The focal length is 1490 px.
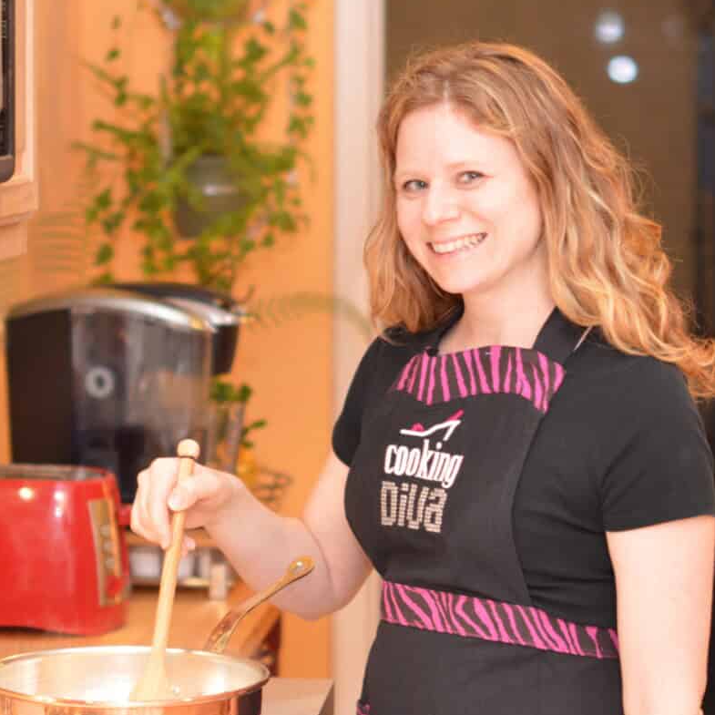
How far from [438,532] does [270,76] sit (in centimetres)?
176

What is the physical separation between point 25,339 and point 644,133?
3.01 meters

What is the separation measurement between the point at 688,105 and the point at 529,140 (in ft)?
11.4

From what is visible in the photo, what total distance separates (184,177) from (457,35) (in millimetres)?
2104

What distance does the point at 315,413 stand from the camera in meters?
3.12

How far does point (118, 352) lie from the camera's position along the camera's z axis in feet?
7.40

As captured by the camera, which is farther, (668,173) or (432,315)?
(668,173)

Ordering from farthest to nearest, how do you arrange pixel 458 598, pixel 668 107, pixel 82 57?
pixel 668 107 > pixel 82 57 > pixel 458 598

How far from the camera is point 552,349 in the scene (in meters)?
1.49

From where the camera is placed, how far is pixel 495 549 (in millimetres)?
1425

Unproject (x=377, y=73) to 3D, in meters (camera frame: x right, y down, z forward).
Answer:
(0.04, -0.59, 3.08)

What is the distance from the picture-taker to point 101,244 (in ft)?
10.1

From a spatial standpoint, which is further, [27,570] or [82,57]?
[82,57]

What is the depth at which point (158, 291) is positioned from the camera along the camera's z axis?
8.06 feet

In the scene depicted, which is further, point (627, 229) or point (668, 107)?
point (668, 107)

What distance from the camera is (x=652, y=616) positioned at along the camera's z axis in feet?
4.41

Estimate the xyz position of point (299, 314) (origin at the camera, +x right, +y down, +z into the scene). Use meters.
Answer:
(-0.12, -0.09, 3.06)

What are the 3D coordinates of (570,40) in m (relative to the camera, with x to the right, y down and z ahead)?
(0.69, -1.03, 4.80)

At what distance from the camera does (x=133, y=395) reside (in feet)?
7.45

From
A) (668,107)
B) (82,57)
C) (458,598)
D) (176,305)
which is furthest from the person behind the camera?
(668,107)

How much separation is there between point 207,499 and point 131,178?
63.6 inches

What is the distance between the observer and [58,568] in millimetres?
1935

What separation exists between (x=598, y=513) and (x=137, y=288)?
4.04ft
